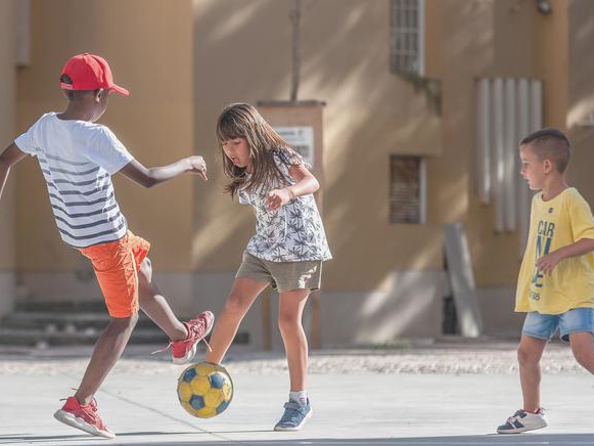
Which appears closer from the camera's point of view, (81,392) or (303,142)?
(81,392)

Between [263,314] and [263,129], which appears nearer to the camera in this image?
[263,129]

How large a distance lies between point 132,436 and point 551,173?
8.46 ft

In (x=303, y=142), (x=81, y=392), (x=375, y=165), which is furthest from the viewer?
(x=375, y=165)

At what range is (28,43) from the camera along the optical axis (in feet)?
61.3

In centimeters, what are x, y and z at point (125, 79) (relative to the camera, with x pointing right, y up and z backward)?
(-213, 178, -1859)

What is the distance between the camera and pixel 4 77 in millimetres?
18239

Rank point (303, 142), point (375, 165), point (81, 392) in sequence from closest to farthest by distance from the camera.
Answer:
1. point (81, 392)
2. point (303, 142)
3. point (375, 165)

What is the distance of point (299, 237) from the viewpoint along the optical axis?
7953 millimetres

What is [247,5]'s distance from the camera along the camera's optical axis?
18.6 m

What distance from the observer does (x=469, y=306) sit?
20195 mm

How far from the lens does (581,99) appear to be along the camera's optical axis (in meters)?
21.3

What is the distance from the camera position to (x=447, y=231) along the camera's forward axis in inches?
801

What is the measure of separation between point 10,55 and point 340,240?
476 cm

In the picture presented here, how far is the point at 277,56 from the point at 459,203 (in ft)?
11.6

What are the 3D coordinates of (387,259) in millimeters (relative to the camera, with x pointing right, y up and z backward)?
(1199, -478, -19738)

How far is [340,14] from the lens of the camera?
19.2m

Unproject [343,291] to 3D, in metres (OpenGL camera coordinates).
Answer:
(0.60, -0.88, -19.38)

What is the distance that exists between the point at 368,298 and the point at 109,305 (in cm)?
1209

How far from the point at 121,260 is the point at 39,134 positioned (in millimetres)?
766

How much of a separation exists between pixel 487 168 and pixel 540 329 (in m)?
13.1

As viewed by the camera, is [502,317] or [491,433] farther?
[502,317]

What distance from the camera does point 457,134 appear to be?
2065 centimetres
